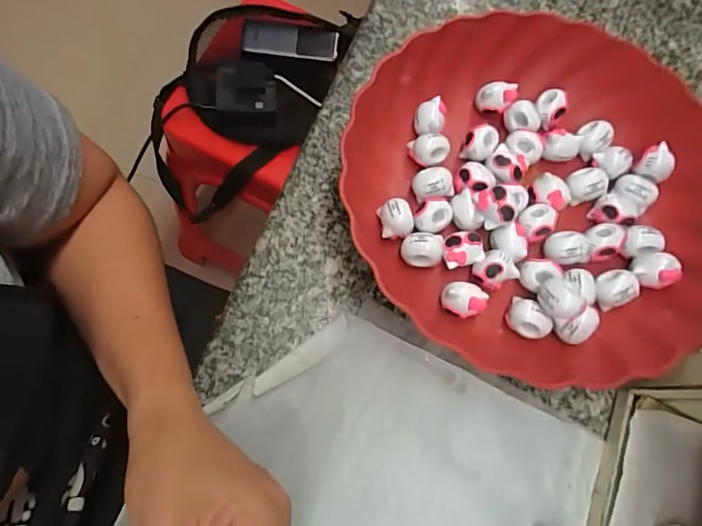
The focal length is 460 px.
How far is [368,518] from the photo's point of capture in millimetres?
255

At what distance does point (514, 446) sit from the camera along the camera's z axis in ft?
0.905

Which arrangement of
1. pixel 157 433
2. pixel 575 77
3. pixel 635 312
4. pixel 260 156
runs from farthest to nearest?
1. pixel 260 156
2. pixel 575 77
3. pixel 635 312
4. pixel 157 433

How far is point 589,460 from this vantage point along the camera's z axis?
0.283 meters

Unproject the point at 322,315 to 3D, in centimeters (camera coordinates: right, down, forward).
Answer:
(-1.9, 3.4, 29.4)

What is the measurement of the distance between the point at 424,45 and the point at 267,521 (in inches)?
11.60

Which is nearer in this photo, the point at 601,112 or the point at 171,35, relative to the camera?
the point at 601,112

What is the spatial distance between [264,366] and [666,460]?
0.801 ft

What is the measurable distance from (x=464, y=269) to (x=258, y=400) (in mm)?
154

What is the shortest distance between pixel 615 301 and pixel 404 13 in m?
0.268

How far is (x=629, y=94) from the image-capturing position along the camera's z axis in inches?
13.22

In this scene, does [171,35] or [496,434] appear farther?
[171,35]

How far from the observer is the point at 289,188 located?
12.45 inches

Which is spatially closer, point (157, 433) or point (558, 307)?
point (157, 433)

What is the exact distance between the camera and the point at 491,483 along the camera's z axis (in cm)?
27.0

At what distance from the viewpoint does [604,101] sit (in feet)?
1.127

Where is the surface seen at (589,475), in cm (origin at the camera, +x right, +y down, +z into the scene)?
(13.6, 12.3, 28.2)

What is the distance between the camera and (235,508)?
17.5 centimetres

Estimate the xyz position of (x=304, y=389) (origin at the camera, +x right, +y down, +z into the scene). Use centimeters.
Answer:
(-3.0, 7.6, 27.6)

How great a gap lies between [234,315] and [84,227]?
0.114 m

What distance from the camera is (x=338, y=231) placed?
1.023 ft

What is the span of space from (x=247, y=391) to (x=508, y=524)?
0.165 meters

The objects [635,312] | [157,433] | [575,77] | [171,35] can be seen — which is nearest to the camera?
[157,433]
